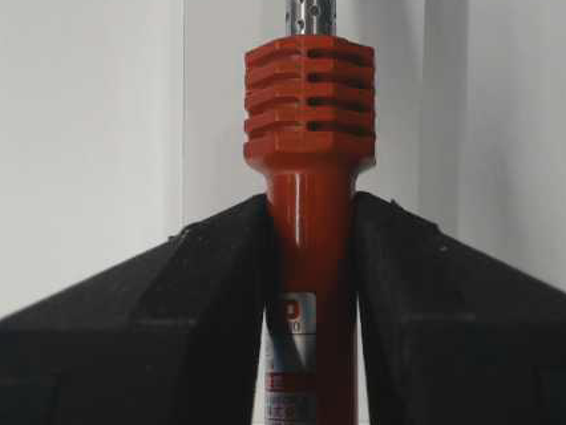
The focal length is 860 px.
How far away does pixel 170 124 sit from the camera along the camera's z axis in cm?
21.4

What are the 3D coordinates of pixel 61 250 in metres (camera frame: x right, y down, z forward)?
(-0.056, 0.009, 0.220)

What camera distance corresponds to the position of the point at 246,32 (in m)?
0.20

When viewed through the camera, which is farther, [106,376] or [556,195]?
[556,195]

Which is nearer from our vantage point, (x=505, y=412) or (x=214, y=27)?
(x=505, y=412)

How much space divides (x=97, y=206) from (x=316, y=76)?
0.295ft

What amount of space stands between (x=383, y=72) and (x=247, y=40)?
34mm

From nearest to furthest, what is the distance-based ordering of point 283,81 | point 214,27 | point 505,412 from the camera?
point 505,412 → point 283,81 → point 214,27

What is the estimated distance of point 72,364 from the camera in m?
0.08

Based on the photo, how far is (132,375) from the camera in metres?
0.08

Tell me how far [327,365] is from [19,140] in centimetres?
11.1

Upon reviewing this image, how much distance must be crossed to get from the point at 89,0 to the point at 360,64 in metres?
0.09

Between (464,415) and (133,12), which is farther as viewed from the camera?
(133,12)

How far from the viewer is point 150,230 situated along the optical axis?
8.60 inches

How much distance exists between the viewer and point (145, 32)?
214 millimetres

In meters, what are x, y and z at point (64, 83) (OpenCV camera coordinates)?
(-0.054, -0.032, 0.216)

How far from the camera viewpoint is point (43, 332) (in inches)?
3.26

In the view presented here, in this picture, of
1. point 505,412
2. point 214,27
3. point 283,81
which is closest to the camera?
point 505,412

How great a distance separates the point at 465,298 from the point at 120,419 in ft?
0.13

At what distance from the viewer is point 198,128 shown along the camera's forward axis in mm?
203

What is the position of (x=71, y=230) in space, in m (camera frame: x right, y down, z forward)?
(-0.053, 0.004, 0.219)

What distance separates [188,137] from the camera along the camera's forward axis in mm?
204
